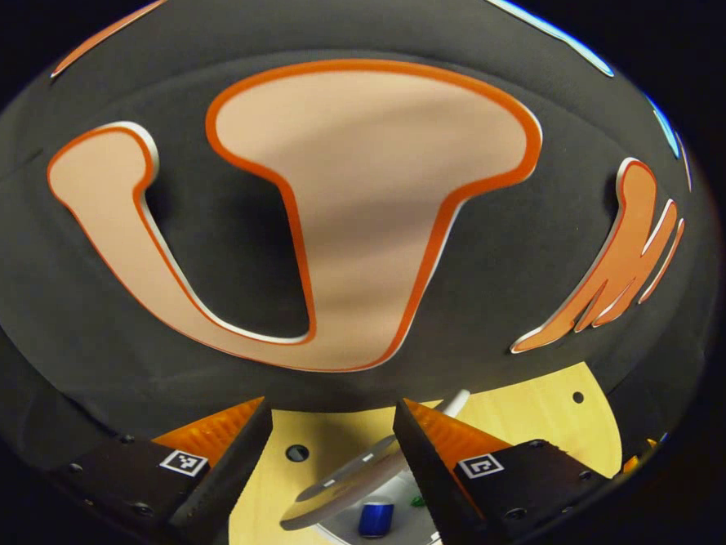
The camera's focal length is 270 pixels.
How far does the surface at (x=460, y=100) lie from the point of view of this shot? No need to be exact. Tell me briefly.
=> That's 3 in.
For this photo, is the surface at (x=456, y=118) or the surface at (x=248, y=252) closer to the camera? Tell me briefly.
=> Looks like the surface at (x=456, y=118).
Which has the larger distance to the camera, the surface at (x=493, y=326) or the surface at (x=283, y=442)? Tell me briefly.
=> The surface at (x=283, y=442), I'd say.
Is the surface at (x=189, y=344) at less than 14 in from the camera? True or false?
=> true
